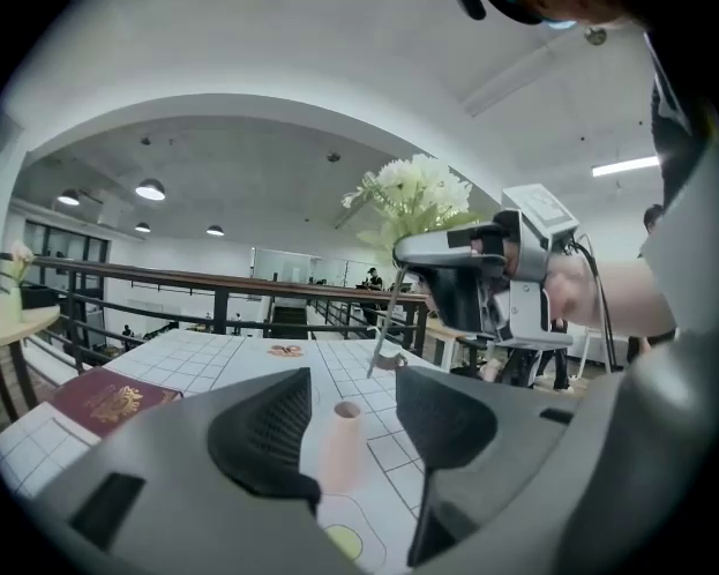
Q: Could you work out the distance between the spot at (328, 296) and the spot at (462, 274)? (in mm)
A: approximately 792 millimetres
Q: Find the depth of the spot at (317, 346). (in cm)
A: approximately 66.9 centimetres
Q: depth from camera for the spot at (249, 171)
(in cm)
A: approximately 268.5 centimetres
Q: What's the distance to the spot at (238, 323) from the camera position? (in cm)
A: approximately 77.7 centimetres
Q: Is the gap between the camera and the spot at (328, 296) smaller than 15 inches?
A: no
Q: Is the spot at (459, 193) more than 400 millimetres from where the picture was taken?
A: no
